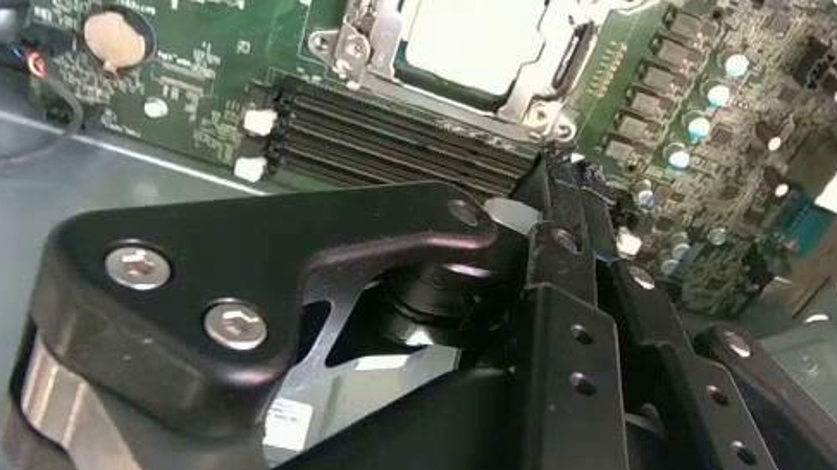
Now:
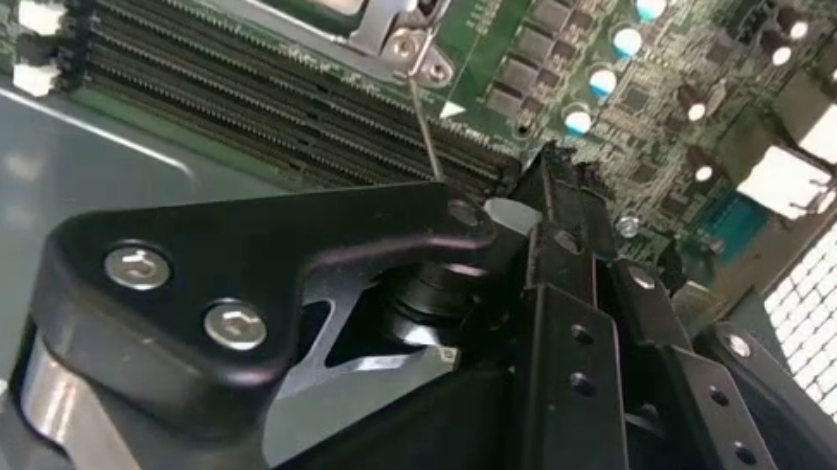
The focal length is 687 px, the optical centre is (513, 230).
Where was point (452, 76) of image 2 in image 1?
[575, 132]
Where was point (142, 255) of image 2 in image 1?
on the gripper
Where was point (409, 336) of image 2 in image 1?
moved
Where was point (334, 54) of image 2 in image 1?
[482, 124]
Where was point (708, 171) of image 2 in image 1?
[785, 188]
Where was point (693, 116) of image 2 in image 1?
[772, 147]
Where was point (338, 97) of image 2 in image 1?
[484, 157]
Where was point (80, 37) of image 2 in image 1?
[285, 131]
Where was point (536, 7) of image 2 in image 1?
[643, 75]
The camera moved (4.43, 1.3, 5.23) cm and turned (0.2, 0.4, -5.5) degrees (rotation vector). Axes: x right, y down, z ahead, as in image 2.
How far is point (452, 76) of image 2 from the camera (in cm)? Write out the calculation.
In image 1: (575, 132)
Lens distortion: small
Without the rotation = (575, 132) rotated by (-0.2, -0.4, 5.5) degrees = (579, 141)
Shift in x = 579 - 452 = 127 px
Pixels from centre = 579 - 513 = 66 px
Depth = (focal length × move right - pixels from centre × move ahead) / shift = (687 × 4.43 - 66 × 5.23) / 127 = (3043.41 - 345.18) / 127 = 2698.23 / 127 = 21.2 cm
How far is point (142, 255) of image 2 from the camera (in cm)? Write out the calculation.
In image 1: it moves with the camera, so can't triangulate
Estimated depth ≈ 7.2 cm
